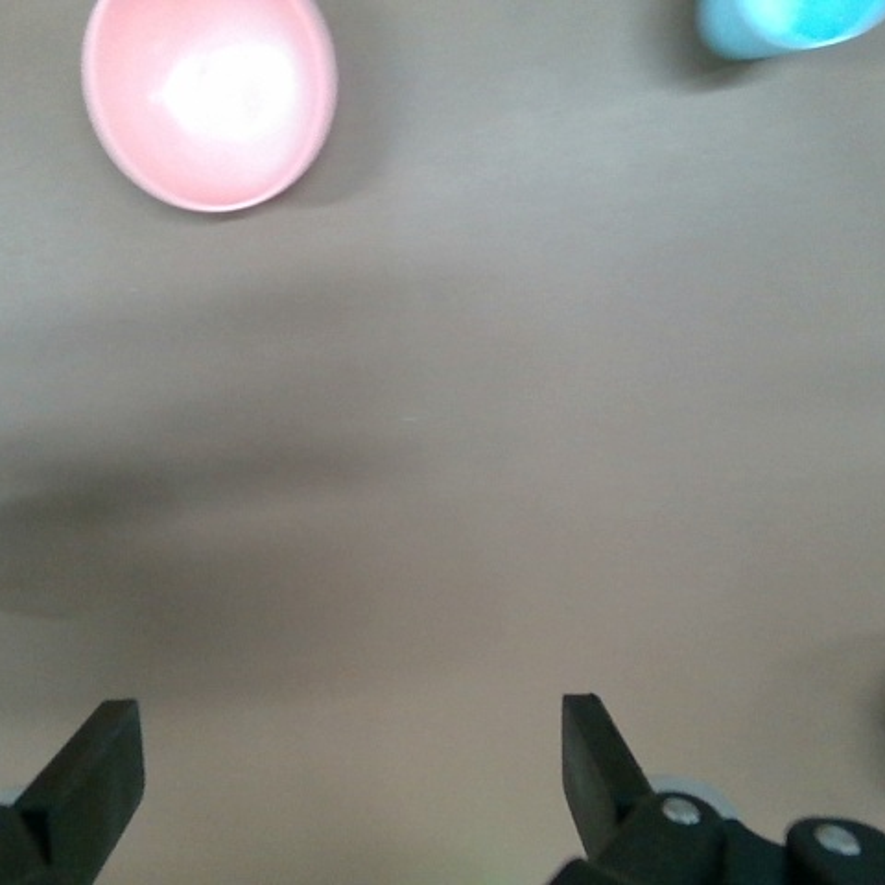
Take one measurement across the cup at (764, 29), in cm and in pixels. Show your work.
Real size ~ 9.4 cm
Endpoints: (699, 29), (867, 29)
Apparent size = 867 - 699 = 168 px
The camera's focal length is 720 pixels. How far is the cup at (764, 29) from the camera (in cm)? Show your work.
Depth = focal length * real size / apparent size = 720 * 9.4 / 168 = 40.3 cm
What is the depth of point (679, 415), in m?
0.49
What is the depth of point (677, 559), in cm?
52.3
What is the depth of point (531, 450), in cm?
50.0
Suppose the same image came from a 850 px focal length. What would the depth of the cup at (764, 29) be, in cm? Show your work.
Depth = focal length * real size / apparent size = 850 * 9.4 / 168 = 47.6 cm
